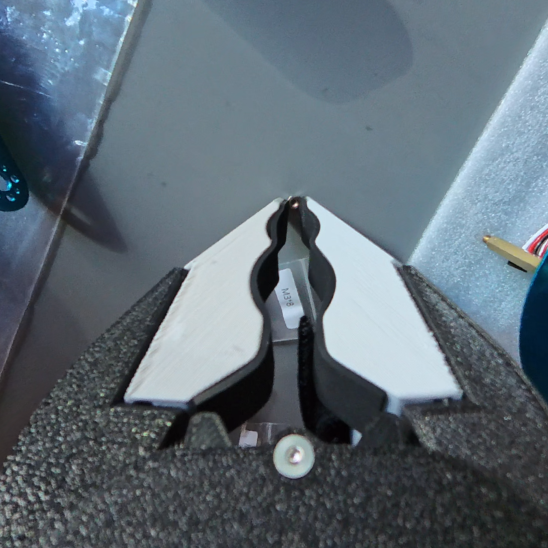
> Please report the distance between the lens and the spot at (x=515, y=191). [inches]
5.5
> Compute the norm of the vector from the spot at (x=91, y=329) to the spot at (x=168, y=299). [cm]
11.9
